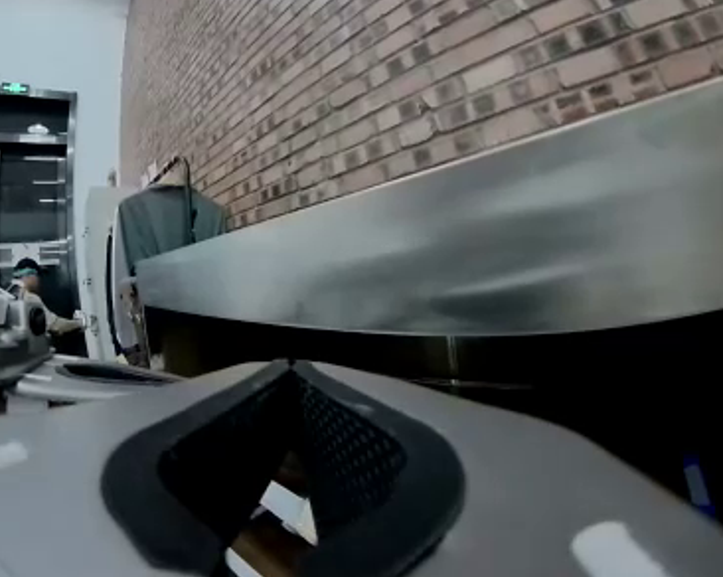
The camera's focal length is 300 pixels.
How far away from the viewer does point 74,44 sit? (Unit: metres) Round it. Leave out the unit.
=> 1.71
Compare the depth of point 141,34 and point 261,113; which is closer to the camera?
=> point 261,113
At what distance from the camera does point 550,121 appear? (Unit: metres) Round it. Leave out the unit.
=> 0.48
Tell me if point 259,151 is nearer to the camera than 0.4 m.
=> No
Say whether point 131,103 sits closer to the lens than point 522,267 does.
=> No
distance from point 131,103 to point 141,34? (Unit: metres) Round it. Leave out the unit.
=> 0.76
